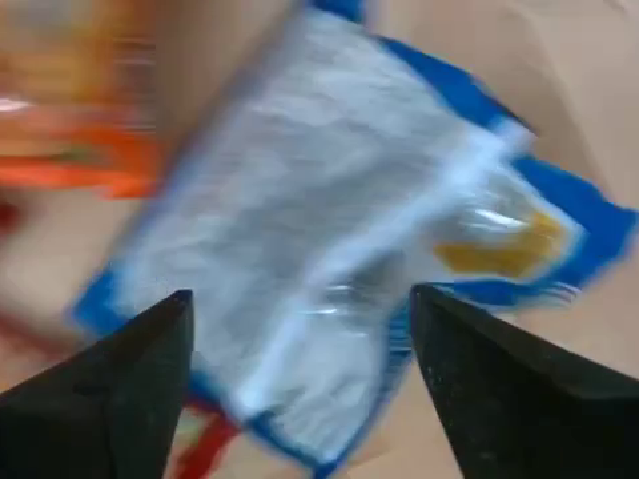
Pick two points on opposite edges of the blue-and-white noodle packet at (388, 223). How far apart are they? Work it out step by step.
True size ~ 14.7 cm
Opposite edges: (235, 419), (488, 96)
Apparent size = sqrt((488 - 235)**2 + (419 - 96)**2) = 410 px
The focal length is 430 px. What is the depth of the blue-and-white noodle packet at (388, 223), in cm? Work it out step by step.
Distance = focal length * true size / apparent size = 430 * 14.7 / 410 = 15.4 cm
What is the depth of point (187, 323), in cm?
9.4
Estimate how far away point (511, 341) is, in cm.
7.5
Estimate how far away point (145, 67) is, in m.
0.144
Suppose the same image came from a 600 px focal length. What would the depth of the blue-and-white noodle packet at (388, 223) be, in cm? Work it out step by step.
Distance = focal length * true size / apparent size = 600 * 14.7 / 410 = 21.5 cm
